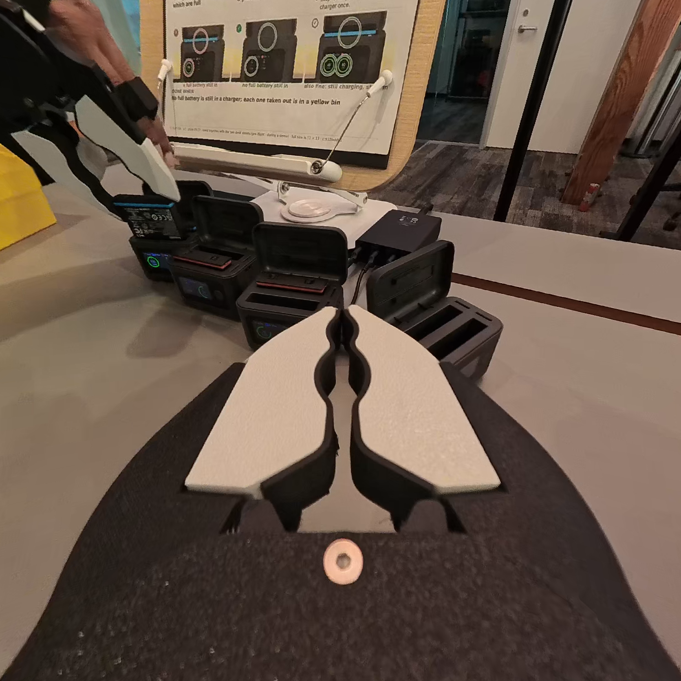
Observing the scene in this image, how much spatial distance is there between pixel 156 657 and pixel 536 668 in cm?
4.7

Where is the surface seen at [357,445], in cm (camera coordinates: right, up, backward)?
(0.4, -2.3, -7.2)

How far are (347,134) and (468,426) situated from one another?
300mm

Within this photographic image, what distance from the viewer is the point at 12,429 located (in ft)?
0.76

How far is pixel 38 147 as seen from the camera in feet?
0.83

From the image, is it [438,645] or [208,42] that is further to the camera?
[208,42]

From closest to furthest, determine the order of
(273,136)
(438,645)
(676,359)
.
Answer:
(438,645) < (676,359) < (273,136)

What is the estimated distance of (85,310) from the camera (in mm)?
329

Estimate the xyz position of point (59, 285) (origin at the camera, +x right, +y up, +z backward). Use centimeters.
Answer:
(-30.7, 6.1, -36.3)

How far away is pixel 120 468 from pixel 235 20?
16.04 inches

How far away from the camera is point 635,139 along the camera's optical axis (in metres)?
3.04

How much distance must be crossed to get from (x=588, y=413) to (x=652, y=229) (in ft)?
7.94

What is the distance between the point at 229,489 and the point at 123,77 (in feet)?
1.07

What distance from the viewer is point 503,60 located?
2.85 m

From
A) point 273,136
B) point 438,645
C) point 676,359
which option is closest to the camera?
point 438,645

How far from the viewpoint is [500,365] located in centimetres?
25.5

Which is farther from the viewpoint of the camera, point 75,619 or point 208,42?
point 208,42

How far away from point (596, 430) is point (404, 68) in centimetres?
30.8

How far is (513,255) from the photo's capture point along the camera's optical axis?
37.7cm

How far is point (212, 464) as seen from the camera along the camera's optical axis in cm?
6.9

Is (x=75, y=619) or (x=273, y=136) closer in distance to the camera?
(x=75, y=619)

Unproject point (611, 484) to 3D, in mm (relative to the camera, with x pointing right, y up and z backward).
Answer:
(155, -82, -187)

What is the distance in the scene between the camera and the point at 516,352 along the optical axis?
0.26m
